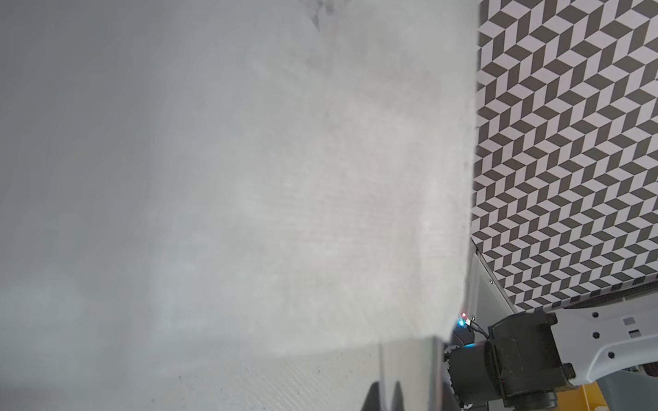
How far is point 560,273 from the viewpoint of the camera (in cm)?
51.1

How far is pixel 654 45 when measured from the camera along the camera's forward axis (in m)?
0.331

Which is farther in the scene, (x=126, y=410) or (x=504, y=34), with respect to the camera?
(x=504, y=34)

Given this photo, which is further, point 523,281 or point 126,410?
point 523,281

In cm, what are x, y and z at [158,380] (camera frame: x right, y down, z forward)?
(-9.1, 9.1, 19.2)

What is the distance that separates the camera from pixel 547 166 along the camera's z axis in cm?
44.7

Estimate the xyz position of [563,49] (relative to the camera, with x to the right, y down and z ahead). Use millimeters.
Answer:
(329, -207, 381)

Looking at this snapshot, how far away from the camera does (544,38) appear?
38.6cm

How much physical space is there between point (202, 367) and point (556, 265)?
1.922 feet

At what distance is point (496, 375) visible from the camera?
0.290m

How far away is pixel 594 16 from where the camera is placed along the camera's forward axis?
351 mm

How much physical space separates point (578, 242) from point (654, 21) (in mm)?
323

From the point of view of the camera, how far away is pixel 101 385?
0.178 m

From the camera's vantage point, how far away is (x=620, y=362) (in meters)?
0.210

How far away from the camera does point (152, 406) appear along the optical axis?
0.186 m

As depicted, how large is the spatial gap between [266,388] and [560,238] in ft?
1.737

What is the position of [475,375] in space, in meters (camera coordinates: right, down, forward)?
(0.157, 0.171, 0.303)

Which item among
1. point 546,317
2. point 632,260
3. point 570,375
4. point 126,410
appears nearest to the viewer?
point 126,410

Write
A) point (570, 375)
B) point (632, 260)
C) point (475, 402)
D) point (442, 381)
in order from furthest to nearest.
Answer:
point (632, 260)
point (475, 402)
point (570, 375)
point (442, 381)

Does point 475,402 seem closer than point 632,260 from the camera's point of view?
Yes

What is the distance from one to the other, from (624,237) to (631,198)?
70 mm

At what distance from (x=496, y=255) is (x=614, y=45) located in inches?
14.35

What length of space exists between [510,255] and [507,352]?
1.069 feet
